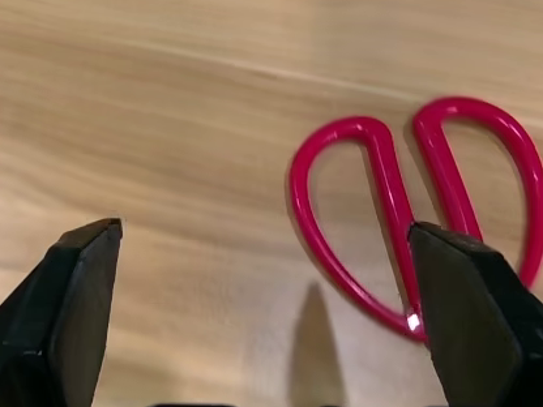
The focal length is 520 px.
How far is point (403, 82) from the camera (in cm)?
20.2
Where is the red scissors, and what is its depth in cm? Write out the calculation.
Position in the image: (367, 131)
Opposite edges: (329, 124), (383, 322)
Apparent size = sqrt((383 - 329)**2 + (322 - 124)**2) = 205 px
Physical size ~ 7.3 cm
Depth = focal length * physical size / apparent size = 520 * 7.3 / 205 = 18.5 cm
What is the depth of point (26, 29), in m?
0.207
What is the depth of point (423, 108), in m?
0.193
